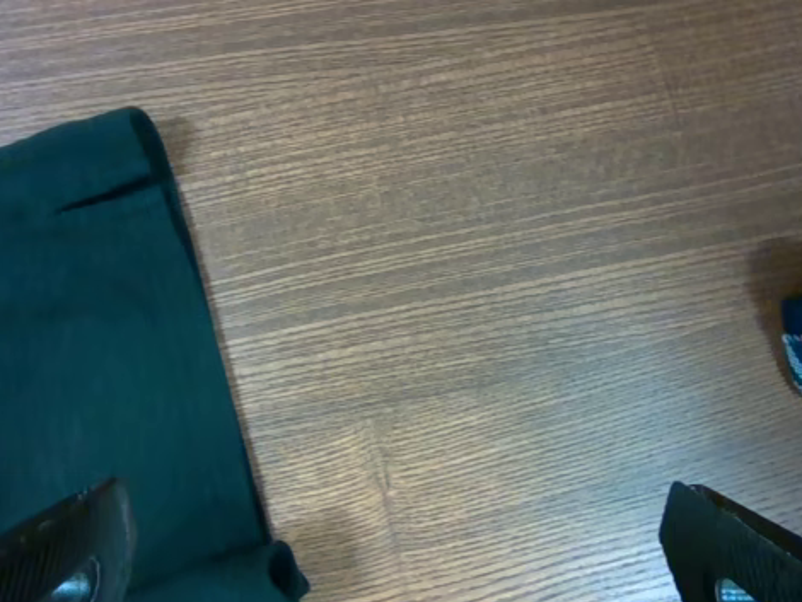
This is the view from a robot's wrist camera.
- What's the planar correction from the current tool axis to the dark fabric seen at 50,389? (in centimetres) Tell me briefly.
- The gripper should go 14.7 centimetres left and 5.3 centimetres down.
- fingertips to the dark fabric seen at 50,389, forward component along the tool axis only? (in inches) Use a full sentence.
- The along-axis distance from the fingertips to the dark fabric seen at 50,389 works out to 4.6 inches.
